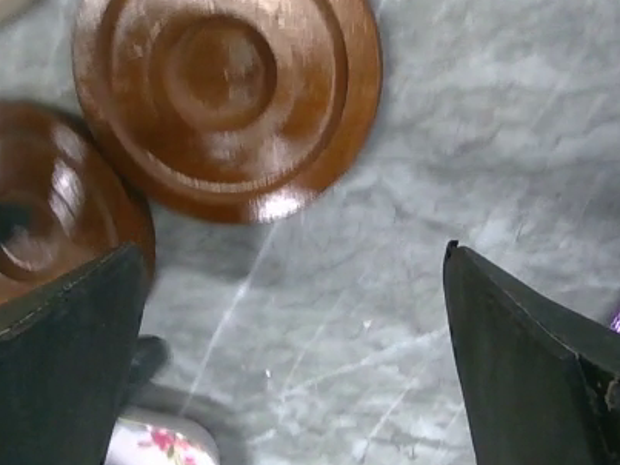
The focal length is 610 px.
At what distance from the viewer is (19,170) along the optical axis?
23.2 centimetres

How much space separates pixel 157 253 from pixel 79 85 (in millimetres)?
71

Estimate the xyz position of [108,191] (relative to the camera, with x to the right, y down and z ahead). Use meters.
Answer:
(-0.075, -0.015, 0.226)

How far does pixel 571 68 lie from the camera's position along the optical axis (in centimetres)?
18.9

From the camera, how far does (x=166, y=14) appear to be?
0.20m

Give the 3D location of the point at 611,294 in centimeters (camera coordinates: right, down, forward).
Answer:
(10.6, 2.2, 21.2)

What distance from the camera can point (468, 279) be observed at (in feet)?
0.42

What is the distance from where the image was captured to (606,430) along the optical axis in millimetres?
68

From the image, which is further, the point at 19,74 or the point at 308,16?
the point at 19,74

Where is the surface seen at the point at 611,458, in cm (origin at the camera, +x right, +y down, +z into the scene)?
(3.3, 2.4, 6.7)

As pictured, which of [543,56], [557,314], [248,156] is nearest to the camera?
[557,314]

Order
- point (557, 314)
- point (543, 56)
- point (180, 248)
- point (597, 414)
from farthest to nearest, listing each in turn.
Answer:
point (180, 248) → point (543, 56) → point (557, 314) → point (597, 414)

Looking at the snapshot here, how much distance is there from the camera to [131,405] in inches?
10.73

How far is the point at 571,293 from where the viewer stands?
21.5 cm

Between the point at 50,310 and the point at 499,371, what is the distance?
0.254 feet

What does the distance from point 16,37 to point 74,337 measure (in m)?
0.16

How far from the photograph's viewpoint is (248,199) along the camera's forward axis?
0.22 metres

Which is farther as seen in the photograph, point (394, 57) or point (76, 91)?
point (76, 91)

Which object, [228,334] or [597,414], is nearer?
[597,414]

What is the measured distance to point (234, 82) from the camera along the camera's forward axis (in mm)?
207

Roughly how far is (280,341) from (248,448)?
0.06 metres

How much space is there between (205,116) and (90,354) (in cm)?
11.4

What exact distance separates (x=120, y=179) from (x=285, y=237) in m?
0.07
